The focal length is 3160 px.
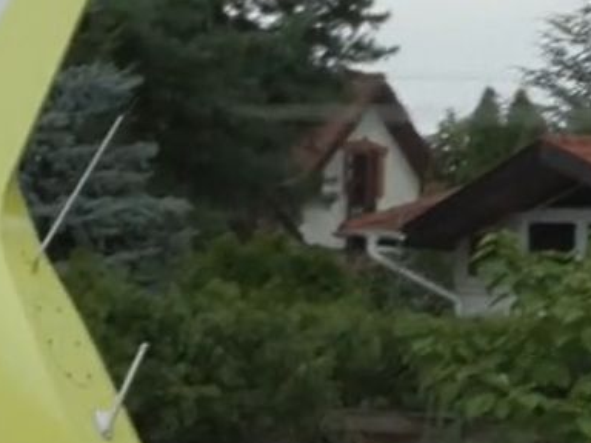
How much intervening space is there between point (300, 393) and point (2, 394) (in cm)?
1605

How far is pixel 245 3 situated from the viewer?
44.4 m

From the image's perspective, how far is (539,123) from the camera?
10609 millimetres

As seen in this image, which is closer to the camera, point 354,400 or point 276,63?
point 354,400

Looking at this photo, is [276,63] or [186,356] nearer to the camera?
[186,356]

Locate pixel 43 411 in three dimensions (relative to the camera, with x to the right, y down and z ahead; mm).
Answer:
(-730, 552, 9207)

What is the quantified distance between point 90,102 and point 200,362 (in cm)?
1165

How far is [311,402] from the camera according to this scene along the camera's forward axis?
83.0 ft

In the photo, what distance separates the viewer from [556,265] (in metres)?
24.3

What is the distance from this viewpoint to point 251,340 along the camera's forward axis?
83.4 ft

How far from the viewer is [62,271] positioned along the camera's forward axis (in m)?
27.2

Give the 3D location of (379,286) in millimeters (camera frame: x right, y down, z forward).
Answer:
(1099, 858, 41455)

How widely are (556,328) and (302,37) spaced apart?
67.6 ft

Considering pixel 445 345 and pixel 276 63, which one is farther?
pixel 276 63

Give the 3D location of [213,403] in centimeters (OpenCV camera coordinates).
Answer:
(-65, 145, 2513)

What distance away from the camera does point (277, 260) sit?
36520 mm

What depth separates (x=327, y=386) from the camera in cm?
2535

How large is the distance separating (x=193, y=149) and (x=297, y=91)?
1847 mm

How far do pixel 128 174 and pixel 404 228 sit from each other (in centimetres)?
463

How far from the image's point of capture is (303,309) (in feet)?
88.3

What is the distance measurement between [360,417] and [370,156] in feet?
145
